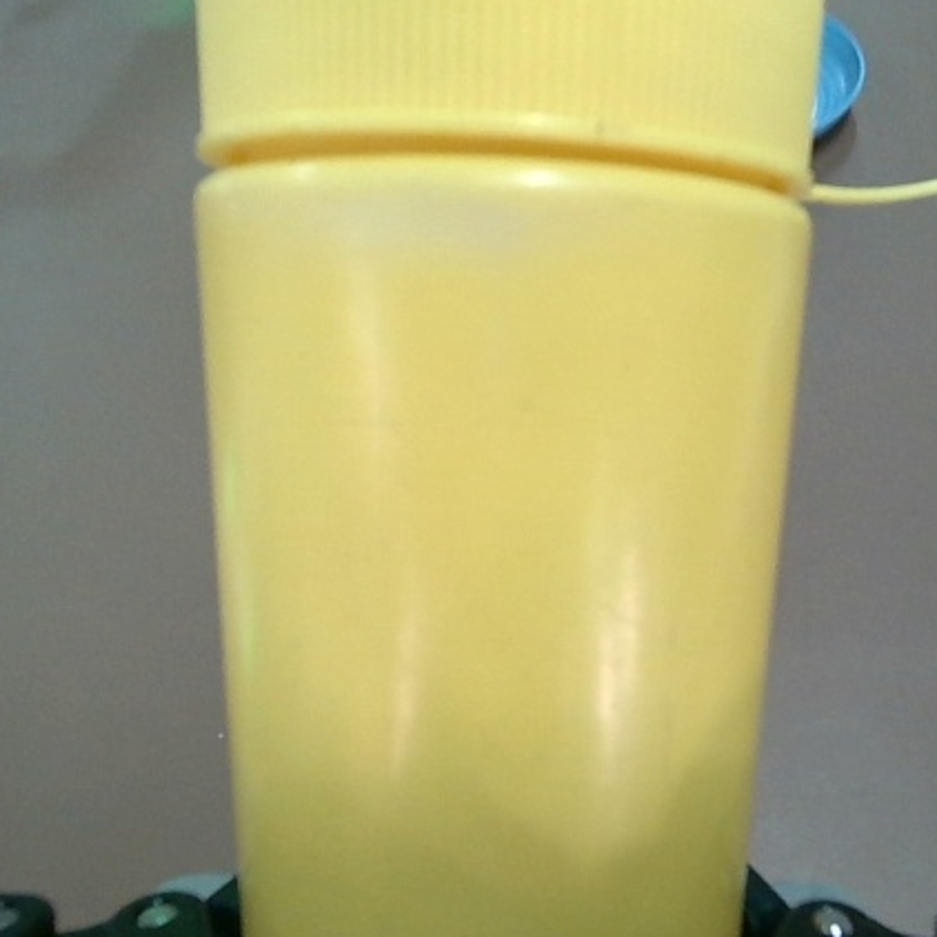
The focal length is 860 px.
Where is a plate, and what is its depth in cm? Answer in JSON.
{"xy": [842, 58], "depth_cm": 59.1}
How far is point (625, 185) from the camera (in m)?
0.072
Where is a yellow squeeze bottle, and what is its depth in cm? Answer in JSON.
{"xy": [507, 232], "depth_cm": 7.0}
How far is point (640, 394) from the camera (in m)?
0.075
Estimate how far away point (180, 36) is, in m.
0.687
